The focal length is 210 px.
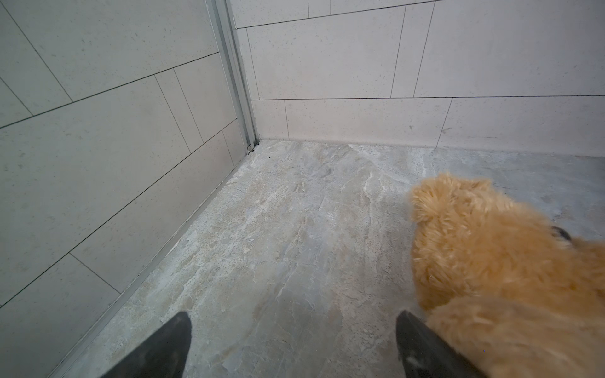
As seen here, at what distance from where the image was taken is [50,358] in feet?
0.770

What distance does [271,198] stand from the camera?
1.095 feet

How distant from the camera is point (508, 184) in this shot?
11.55 inches

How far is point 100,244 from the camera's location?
0.270 meters

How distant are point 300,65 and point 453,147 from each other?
329 mm

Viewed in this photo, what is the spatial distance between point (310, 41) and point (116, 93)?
312 millimetres

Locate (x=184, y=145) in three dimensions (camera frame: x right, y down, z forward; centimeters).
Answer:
(-19.0, -9.2, 37.2)

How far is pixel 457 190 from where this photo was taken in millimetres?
155

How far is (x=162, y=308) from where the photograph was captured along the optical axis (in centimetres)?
22.5

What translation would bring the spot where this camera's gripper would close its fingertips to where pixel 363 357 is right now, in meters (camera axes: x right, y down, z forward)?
(0.060, 0.069, 0.079)

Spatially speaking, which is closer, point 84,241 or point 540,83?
point 84,241

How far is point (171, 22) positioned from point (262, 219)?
1.032ft

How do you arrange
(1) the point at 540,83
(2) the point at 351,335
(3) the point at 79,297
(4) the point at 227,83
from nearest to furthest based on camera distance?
(2) the point at 351,335 → (3) the point at 79,297 → (1) the point at 540,83 → (4) the point at 227,83

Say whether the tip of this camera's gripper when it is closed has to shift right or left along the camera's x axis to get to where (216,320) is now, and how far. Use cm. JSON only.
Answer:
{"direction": "left", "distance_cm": 7.4}

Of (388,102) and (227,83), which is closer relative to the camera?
(388,102)

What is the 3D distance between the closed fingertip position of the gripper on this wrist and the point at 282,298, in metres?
0.130

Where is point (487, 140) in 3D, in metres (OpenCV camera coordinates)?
(0.351, -0.103, 0.377)

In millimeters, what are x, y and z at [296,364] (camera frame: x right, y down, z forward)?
(4, 127, 176)

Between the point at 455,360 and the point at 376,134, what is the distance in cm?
43.1

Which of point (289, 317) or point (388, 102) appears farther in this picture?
point (388, 102)

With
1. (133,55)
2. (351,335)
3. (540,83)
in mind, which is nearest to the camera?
(351,335)

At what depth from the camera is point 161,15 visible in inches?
12.08

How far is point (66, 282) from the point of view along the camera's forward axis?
0.794ft

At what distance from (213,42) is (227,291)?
41.6cm

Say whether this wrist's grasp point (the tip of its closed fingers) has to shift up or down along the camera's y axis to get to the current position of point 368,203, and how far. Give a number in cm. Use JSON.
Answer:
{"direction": "up", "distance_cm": 4.8}

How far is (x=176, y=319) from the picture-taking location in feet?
0.288

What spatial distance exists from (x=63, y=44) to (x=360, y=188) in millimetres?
384
